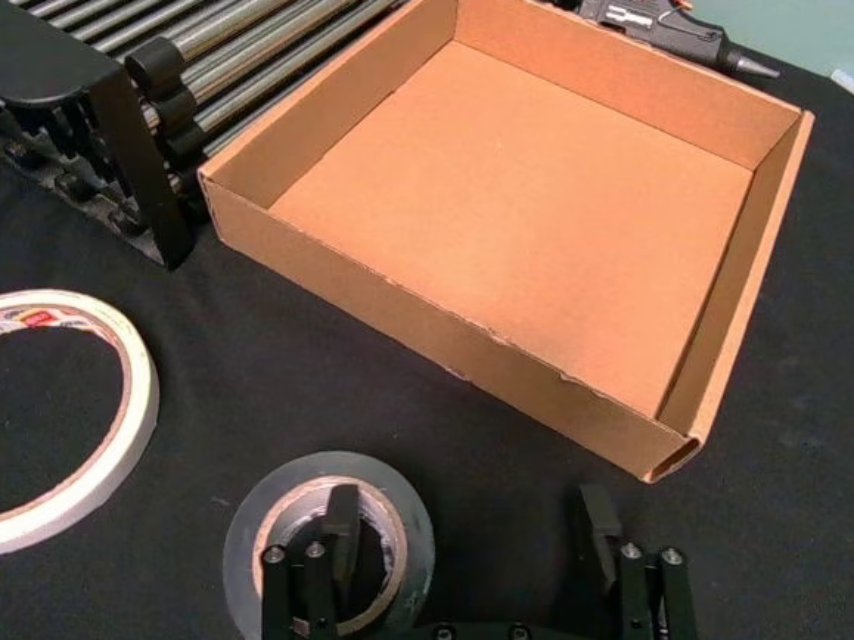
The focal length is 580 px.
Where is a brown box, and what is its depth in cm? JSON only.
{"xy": [514, 205], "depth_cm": 27.5}
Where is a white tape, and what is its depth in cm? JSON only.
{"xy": [64, 410], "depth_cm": 20.0}
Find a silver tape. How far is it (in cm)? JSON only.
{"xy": [409, 502], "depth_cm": 18.2}
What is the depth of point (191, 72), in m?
0.20
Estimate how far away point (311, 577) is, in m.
0.15
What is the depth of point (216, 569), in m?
0.18
